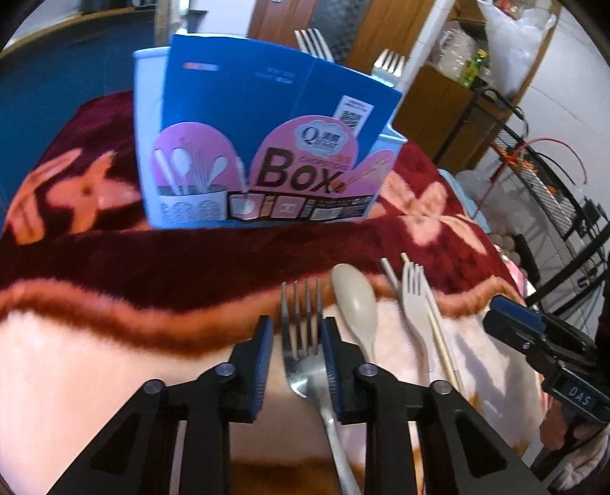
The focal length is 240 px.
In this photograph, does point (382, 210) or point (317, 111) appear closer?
point (317, 111)

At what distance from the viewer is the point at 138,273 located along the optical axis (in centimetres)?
11.6

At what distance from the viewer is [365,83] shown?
0.328 ft

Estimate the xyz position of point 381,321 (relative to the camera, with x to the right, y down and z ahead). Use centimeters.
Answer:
(4.9, 4.7, 14.5)

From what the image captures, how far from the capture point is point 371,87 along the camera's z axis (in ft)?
0.34

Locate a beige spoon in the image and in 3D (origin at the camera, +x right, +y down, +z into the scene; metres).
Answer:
[354,302], at (0.031, 0.033, 0.144)

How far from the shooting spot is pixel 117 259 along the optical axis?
11.6 centimetres

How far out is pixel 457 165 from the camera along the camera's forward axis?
2.004 feet

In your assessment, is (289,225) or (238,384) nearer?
(238,384)

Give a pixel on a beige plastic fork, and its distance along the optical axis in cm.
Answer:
[416,302], 15.4 cm

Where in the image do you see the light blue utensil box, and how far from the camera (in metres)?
[266,148], 0.118 metres

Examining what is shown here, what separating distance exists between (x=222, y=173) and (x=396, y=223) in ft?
0.52

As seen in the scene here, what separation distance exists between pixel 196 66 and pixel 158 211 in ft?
0.31

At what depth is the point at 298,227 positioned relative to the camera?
174 mm

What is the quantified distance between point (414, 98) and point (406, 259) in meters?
1.20

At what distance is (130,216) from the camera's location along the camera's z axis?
15.2cm

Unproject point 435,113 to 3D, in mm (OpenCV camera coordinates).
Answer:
(552, -575, 810)

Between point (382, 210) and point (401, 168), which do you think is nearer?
point (382, 210)

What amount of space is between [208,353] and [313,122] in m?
0.13

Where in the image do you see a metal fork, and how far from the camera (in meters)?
(305, 345), 0.121 meters

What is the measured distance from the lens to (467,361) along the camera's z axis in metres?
0.14
